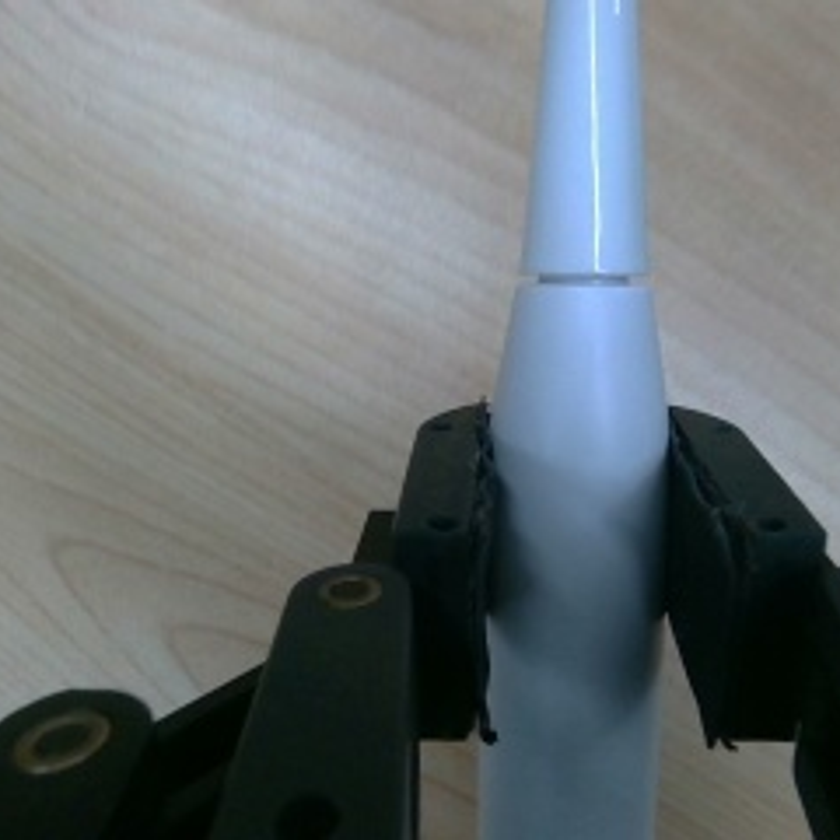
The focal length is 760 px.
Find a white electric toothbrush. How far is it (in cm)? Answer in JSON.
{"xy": [575, 404], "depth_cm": 8.9}
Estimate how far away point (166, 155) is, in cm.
15.4
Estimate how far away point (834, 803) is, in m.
0.067
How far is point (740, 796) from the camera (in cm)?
15.8
